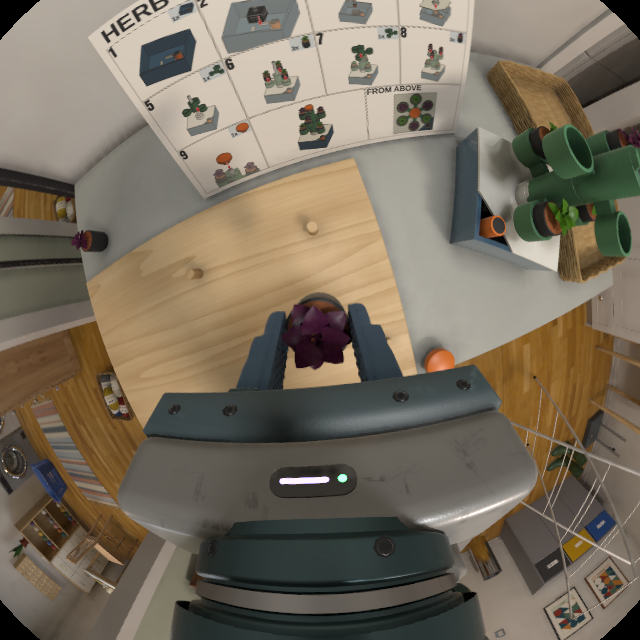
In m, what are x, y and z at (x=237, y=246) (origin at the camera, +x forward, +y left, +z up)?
(0.343, 0.118, 0.105)

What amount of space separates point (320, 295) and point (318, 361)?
0.163 feet

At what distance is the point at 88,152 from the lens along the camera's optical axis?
0.29 metres

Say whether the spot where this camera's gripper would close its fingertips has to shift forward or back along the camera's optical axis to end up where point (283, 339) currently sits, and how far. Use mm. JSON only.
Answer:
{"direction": "back", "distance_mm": 29}

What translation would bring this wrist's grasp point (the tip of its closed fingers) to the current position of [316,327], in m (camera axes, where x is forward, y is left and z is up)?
(-0.033, 0.000, -0.003)

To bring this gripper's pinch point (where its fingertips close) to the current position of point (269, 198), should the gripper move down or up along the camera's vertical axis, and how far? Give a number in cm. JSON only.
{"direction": "up", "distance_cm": 17.2}

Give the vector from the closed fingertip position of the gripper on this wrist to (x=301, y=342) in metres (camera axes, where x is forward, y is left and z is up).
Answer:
(-0.035, 0.008, -0.011)

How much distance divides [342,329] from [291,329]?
2.7 centimetres

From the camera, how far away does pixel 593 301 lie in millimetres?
1005

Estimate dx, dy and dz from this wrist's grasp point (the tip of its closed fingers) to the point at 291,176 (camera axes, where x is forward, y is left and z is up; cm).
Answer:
(15.9, 3.9, 20.4)

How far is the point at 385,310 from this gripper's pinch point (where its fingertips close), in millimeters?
214

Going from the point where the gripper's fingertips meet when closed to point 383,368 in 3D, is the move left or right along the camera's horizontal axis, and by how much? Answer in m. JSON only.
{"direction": "right", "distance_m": 0.027}

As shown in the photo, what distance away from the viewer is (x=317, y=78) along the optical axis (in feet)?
0.67

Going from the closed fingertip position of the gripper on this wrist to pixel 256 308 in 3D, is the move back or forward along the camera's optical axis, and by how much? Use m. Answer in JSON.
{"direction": "forward", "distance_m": 0.195}

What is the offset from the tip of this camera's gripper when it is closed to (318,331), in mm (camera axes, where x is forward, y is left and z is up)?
(-32, -1, -5)

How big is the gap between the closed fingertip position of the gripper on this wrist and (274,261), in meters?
0.21

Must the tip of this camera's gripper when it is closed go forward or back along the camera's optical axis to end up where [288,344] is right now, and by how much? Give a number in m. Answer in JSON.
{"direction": "back", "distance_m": 0.029}

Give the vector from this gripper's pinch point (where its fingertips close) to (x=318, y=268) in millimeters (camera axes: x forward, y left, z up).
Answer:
(183, 1, 71)

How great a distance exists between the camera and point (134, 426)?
1.33 meters

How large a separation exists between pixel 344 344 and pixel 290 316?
4.1 centimetres
